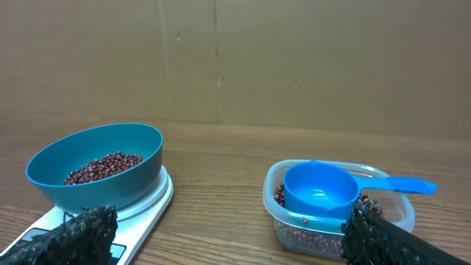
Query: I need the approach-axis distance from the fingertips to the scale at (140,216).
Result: Approximately 16.9 cm
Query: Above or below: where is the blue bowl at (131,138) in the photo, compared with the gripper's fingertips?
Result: Above
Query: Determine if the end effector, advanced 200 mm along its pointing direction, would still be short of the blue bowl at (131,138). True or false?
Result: True
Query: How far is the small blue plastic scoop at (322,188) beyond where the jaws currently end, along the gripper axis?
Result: Approximately 19.0 cm
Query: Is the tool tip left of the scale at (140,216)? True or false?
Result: False
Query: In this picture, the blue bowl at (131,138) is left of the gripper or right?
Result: Left
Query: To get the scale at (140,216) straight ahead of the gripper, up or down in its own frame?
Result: Down
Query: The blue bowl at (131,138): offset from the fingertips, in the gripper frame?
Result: Left by 17.6 cm, down by 10.8 cm, forward by 29.0 cm
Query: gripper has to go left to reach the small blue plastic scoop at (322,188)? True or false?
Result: False
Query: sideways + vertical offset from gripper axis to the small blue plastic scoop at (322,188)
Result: Right by 11.9 cm, down by 13.3 cm
